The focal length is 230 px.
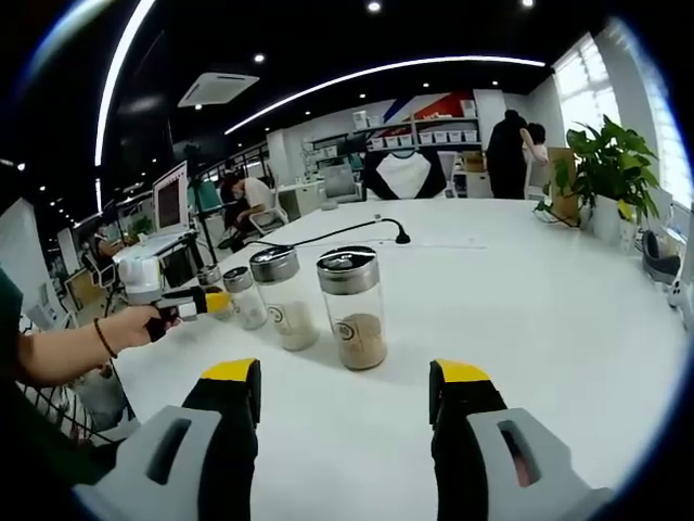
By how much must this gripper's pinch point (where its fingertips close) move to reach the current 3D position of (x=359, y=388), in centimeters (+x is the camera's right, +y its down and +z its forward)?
(0.3, 7.1, 7.3)

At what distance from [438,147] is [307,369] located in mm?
4908

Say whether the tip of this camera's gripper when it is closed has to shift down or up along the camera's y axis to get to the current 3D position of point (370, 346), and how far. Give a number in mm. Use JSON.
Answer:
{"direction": "down", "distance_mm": 28}

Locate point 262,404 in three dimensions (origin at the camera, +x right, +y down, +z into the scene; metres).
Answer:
(-0.084, 0.148, 0.191)

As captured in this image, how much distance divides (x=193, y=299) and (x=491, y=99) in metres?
5.480

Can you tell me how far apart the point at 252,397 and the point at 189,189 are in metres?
2.066

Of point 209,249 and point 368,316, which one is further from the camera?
point 209,249

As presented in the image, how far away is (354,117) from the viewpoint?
15.194 feet

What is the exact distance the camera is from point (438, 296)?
31.5 cm

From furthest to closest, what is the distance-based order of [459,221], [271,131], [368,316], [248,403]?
[271,131] → [459,221] → [368,316] → [248,403]

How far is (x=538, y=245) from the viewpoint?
38.8cm

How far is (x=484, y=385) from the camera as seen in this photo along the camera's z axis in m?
0.073

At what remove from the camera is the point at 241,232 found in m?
2.215

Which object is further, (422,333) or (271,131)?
(271,131)

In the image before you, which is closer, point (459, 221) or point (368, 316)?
point (368, 316)

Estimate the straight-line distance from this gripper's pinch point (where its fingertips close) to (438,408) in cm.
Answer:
6.0

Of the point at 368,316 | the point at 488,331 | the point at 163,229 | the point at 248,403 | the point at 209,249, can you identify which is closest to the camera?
the point at 248,403

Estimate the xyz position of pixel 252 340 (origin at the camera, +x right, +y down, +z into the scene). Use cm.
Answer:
(-13.1, 11.3, 29.2)

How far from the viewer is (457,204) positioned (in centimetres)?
82.6

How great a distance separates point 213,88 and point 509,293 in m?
3.520

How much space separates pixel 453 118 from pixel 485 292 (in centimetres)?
493.8

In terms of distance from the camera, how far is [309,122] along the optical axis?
527.9 cm

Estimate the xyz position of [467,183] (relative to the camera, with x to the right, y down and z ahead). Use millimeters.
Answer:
(1446, -894, 2298)

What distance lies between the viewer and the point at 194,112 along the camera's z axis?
2729 millimetres

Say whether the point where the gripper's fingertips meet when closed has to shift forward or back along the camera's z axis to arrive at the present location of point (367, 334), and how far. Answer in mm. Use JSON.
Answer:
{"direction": "forward", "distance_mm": 76}

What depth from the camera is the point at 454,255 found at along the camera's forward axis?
427 mm

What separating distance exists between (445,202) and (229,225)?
2117 mm
